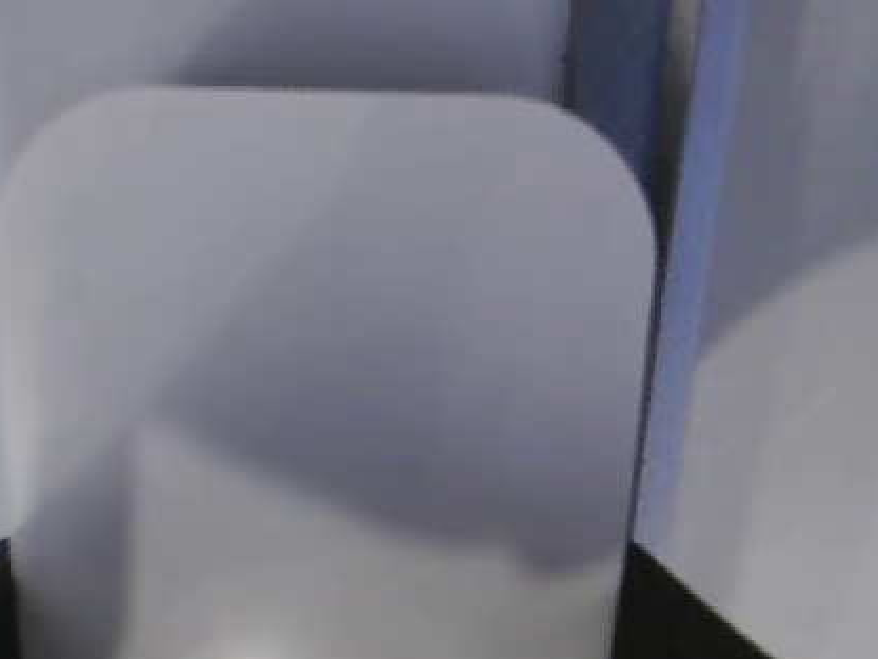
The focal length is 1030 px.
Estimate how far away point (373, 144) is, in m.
0.092
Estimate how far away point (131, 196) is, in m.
0.095
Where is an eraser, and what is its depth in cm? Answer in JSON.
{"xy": [325, 401], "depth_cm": 9.9}
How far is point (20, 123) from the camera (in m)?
0.124
